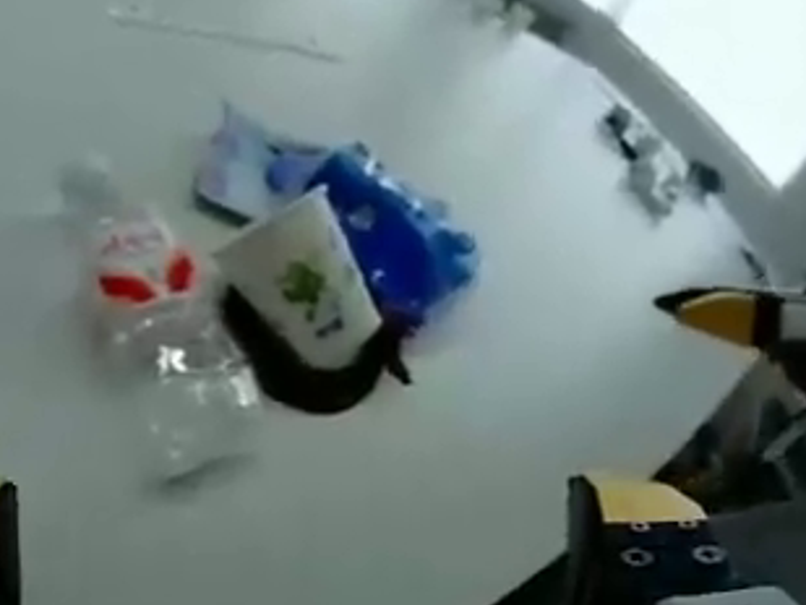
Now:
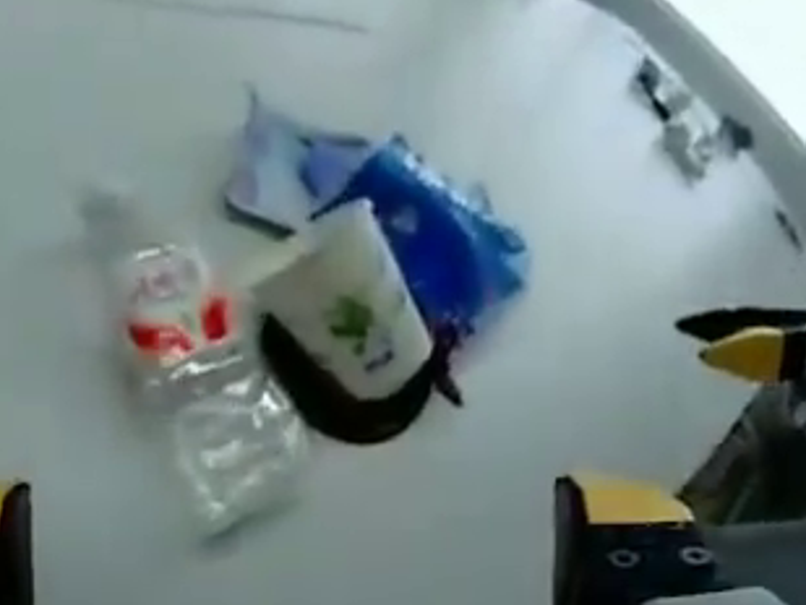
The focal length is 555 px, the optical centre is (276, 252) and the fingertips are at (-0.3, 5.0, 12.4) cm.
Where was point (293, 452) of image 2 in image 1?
[249, 410]
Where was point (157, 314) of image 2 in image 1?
[125, 266]
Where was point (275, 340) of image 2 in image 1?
[235, 309]
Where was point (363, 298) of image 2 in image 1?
[315, 265]
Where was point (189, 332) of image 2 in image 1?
[153, 282]
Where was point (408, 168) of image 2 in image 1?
[367, 173]
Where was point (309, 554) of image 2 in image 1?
[263, 508]
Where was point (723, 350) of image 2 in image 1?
[692, 311]
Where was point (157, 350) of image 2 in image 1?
[123, 298]
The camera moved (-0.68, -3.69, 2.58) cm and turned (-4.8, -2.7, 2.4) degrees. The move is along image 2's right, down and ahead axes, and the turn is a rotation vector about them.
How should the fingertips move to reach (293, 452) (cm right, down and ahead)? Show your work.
Match in image 1: (249, 410)
Lens distortion: small
Corrected for the turn = (249, 410) rotated by (4.8, 2.7, -2.4) degrees = (281, 361)
Shift in y = 361 − 452 = -91 px
Pixels from centre = 361 − 252 = 109 px
Depth = (focal length × move down − pixels from centre × move ahead) / shift = (555 × (-3.69) − 109 × 2.58) / (-91) = (-2047.95 − 281.22) / (-91) = -2329.17 / (-91) = 25.6 cm
Right of the camera ≈ 0.8 cm
Down from the camera ≈ 9.7 cm
From the fingertips = (right, down, depth) − fingertips = (0.8, 9.7, 25.6) − (-0.3, 5.0, 12.4) = (1.1, 4.7, 13.2) cm
Between the fingers? no
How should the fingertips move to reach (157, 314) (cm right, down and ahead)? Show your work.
Match in image 1: (125, 266)
Lens distortion: small
Corrected for the turn = (125, 266) rotated by (4.8, 2.7, -2.4) degrees = (152, 225)
Shift in y = 225 − 314 = -89 px
Pixels from centre = 225 − 252 = -27 px
Depth = (focal length × move down − pixels from centre × move ahead) / shift = (555 × (-3.69) − (-27) × 2.58) / (-89) = (-2047.95 − (-69.66)) / (-89) = -1978.29 / (-89) = 22.2 cm
Right of the camera = (x − centre x) × depth / focal length = (157 − 276) × 22.2 / 555 = -4.8 cm
Down from the camera = (y − centre y) × depth / focal length = (314 − 252) × 22.2 / 555 = 2.5 cm
From the fingertips = (right, down, depth) − fingertips = (-4.8, 2.5, 22.2) − (-0.3, 5.0, 12.4) = (-4.5, -2.5, 9.8) cm
Between the fingers? no
